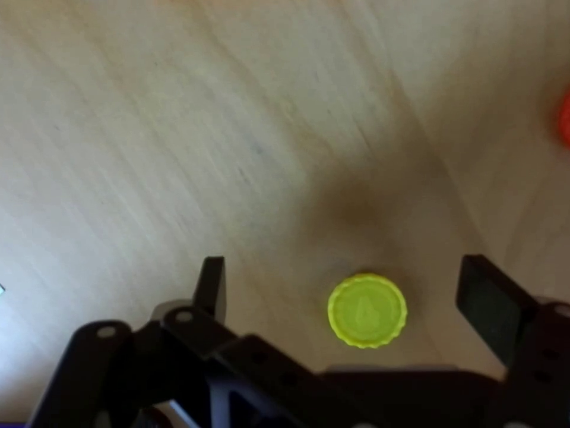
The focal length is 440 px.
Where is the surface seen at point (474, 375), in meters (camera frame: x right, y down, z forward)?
(0.041, 0.035, 0.097)

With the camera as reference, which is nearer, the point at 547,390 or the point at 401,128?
the point at 547,390

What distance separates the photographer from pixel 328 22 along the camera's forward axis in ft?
0.539

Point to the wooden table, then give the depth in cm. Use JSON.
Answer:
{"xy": [129, 155], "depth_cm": 17.6}

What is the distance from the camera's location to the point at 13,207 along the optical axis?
0.182 meters

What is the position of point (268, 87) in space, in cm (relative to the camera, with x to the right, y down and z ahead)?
(-0.7, -4.9, 16.9)

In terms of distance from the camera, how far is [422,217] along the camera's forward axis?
0.586 feet

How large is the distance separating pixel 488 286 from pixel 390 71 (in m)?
0.085

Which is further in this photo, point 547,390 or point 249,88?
point 249,88

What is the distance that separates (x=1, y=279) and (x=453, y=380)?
0.616 feet

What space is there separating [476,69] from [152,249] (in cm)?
14.7

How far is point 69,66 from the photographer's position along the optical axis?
169 millimetres

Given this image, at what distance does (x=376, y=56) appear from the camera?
167 mm

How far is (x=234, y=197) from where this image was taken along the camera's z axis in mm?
179

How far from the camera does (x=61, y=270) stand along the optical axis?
187mm

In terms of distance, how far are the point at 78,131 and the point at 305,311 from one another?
121 mm

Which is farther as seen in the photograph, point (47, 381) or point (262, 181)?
point (47, 381)

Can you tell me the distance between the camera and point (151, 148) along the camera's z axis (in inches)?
6.90
